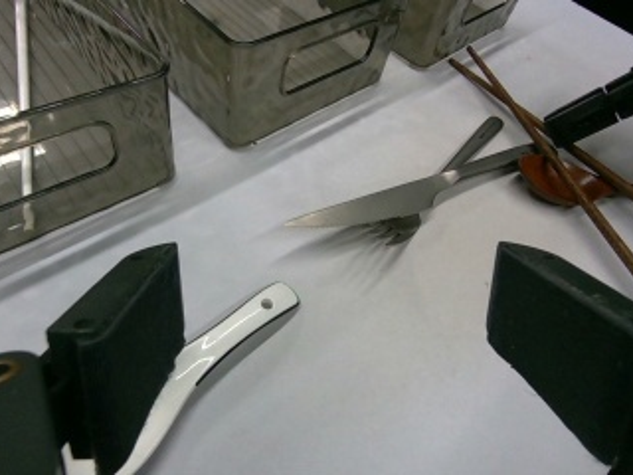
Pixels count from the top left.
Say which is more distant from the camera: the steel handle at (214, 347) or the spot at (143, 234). The spot at (143, 234).
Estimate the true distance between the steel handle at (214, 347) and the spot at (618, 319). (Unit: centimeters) About 16.3 centimeters.
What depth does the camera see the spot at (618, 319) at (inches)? About 2.7 inches.
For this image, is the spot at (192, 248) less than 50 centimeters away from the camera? Yes.
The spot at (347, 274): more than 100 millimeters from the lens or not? Yes.
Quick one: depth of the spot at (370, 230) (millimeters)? About 264 millimeters.
